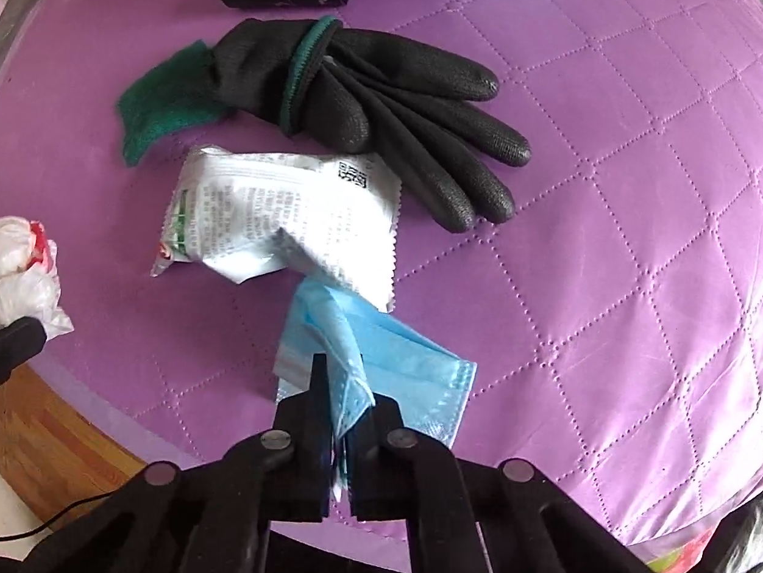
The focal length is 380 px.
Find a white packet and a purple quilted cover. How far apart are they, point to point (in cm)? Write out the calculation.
White packet: at (246, 215), depth ≈ 13.1 cm
Purple quilted cover: at (642, 333), depth ≈ 12.7 cm
Gap across the image ≈ 17.9 cm
Depth gap = 13.1 - 12.7 = 0.4 cm
Straight-line distance = sqrt(gap across the image^2 + depth gap^2) = sqrt(17.9^2 + 0.4^2) = 17.9 cm
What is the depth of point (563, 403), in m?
0.135
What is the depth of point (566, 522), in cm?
5.0
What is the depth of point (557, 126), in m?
0.147
